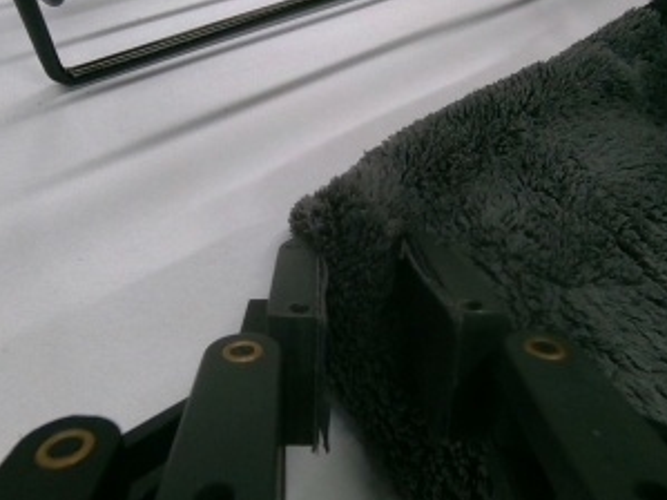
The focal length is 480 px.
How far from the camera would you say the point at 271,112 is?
13.2 cm

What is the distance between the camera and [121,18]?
13.2cm

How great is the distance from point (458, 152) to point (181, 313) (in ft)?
0.229

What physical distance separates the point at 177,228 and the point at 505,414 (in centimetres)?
7.9

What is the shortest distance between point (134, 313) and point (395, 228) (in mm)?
58

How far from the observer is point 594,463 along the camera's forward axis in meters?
0.048

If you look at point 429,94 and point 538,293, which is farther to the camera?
point 429,94

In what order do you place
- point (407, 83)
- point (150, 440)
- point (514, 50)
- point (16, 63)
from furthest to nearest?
point (514, 50) > point (407, 83) > point (16, 63) > point (150, 440)

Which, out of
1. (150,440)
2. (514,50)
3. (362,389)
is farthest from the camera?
(514,50)

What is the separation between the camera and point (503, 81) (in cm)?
11.7

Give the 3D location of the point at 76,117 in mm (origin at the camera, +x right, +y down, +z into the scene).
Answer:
(-64, -33, 116)

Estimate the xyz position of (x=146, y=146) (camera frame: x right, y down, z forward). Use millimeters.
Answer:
(-47, -26, 118)

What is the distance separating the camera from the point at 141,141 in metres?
0.118

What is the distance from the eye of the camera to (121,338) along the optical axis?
98mm

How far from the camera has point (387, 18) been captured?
0.161 m

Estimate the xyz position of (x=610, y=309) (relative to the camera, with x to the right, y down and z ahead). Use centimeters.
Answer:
(5.9, 1.3, 10.6)

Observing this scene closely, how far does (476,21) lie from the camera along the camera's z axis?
173 millimetres

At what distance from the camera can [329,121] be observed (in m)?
0.136

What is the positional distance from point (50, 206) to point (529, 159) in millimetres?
111

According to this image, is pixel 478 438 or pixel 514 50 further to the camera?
pixel 514 50

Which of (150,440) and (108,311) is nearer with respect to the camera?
(150,440)

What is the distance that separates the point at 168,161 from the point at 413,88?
0.259ft

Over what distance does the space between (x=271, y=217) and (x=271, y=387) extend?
0.067 metres
